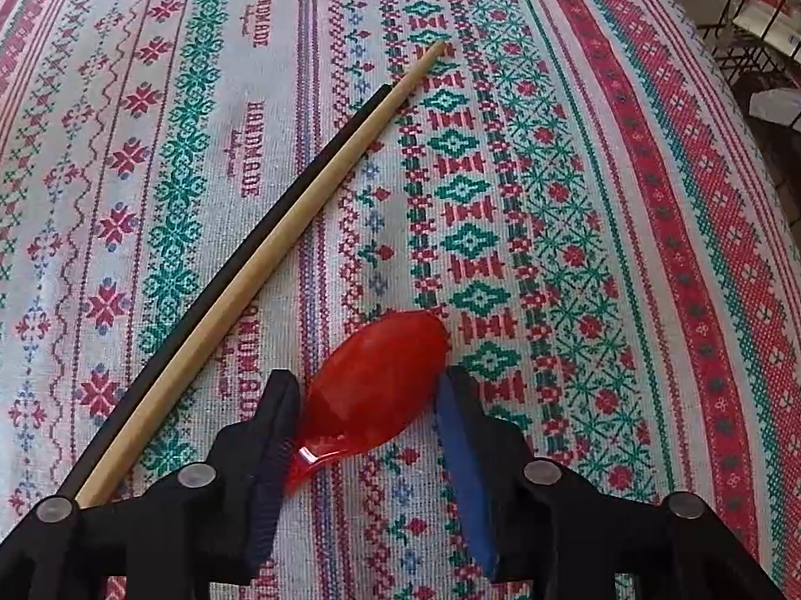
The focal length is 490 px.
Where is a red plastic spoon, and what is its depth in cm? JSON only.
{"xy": [378, 378], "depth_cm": 11.1}
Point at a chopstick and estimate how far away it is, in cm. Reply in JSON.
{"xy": [215, 310], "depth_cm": 13.1}
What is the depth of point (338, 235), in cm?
14.3
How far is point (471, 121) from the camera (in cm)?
15.8
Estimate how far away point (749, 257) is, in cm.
12.9
